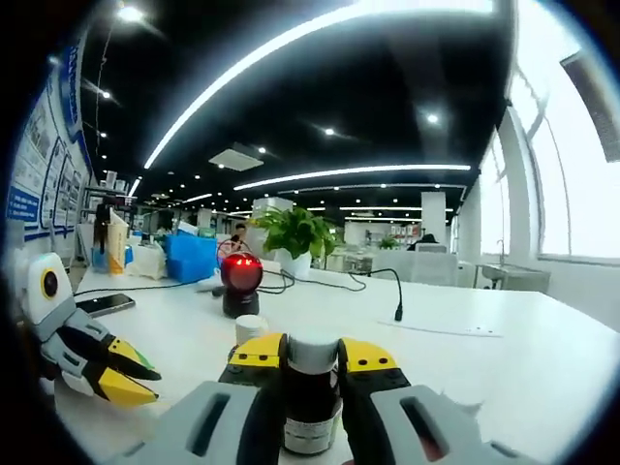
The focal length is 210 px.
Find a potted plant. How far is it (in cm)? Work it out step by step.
Position in the image: (297, 234)
Edge pixels: (270, 208), (317, 257)
Size in the image = sqrt((317 - 270)**2 + (257 - 208)**2) = 68 px
Actual size ~ 29.2 cm
Depth = focal length * actual size / size in the image = 210 * 29.2 / 68 = 90.2 cm
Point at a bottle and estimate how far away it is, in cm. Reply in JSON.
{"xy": [313, 399], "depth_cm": 9.0}
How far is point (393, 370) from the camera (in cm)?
6.8
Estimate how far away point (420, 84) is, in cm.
178.0
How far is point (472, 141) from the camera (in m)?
2.53
